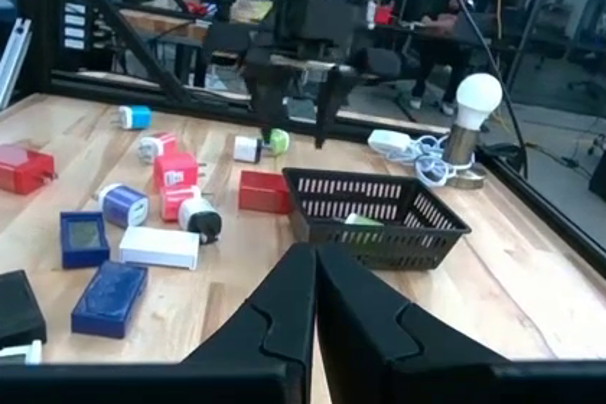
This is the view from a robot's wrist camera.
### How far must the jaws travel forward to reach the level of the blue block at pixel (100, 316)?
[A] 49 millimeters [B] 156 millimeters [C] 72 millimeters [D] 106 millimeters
[B] 156 millimeters

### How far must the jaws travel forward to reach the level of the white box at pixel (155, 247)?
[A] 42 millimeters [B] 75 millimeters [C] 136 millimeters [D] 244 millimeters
[D] 244 millimeters

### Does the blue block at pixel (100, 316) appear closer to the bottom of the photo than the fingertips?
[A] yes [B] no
[A] yes

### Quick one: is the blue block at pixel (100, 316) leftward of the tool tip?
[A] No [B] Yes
[B] Yes

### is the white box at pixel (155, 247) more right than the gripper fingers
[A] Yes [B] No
[B] No

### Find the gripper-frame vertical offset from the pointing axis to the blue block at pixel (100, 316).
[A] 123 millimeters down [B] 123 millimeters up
[A] 123 millimeters down

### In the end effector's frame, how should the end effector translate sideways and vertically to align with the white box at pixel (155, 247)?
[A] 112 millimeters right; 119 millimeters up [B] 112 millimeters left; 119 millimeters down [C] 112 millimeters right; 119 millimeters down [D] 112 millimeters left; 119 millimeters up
[B] 112 millimeters left; 119 millimeters down

